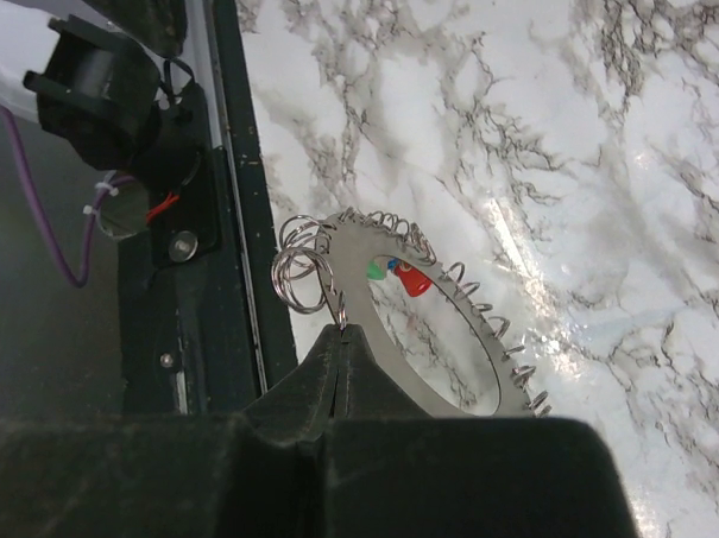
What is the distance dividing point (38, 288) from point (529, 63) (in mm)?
507

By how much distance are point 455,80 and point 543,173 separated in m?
0.116

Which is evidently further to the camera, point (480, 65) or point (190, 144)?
point (190, 144)

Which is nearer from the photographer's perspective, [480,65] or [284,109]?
[480,65]

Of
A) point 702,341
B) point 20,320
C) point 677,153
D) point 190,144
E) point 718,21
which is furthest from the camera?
point 20,320

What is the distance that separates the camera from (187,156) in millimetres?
429

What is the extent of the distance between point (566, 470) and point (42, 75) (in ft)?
1.279

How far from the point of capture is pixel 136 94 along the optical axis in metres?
0.347

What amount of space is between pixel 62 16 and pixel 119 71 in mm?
358

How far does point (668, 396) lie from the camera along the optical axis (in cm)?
26.7

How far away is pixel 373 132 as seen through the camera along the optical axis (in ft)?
1.311

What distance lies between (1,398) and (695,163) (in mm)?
608

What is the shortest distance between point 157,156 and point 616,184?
36.0 cm

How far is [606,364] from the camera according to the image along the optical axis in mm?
283

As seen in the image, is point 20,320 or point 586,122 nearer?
point 586,122

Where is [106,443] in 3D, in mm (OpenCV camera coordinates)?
(-18, 12, 32)

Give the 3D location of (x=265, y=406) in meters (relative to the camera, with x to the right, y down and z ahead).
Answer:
(-0.017, 0.025, 0.083)

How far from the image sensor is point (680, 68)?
12.95 inches

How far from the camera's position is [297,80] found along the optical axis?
0.450 m

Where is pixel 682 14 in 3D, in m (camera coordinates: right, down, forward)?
(0.239, -0.188, 0.341)

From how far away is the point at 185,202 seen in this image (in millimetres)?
434

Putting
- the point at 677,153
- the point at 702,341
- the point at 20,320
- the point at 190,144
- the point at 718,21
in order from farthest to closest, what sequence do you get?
the point at 20,320 → the point at 190,144 → the point at 718,21 → the point at 677,153 → the point at 702,341

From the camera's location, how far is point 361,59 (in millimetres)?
431
